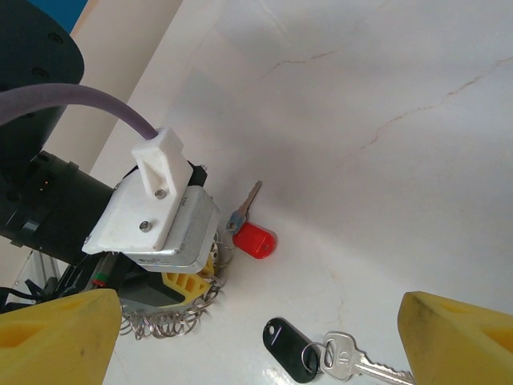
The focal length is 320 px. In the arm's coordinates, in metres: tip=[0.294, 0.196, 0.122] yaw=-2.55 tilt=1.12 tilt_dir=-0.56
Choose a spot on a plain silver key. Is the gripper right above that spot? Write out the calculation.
Plain silver key: pixel (353, 360)
Spot straight below the gripper: (392, 332)
Error right in the image ≈ -0.025 m
Error up in the image ≈ -0.014 m
Image right, in the arm's axes = (cos(yaw), sin(yaw)) = (cos(-2.55), sin(-2.55)) = (-0.830, -0.558)
Image up, in the arm's axes = (-sin(yaw), cos(yaw)) = (0.558, -0.830)
Move = error right · image right + error up · image up = -0.025 · (-0.830, -0.558) + (-0.014) · (0.558, -0.830) = (0.013, 0.026) m
New position = tip + move = (0.294, 0.196) + (0.013, 0.026) = (0.307, 0.222) m
Length of the move = √(0.013² + 0.026²) = 0.029 m
Lined up (within 0.02 m)? 0.029 ≥ 0.02, so no
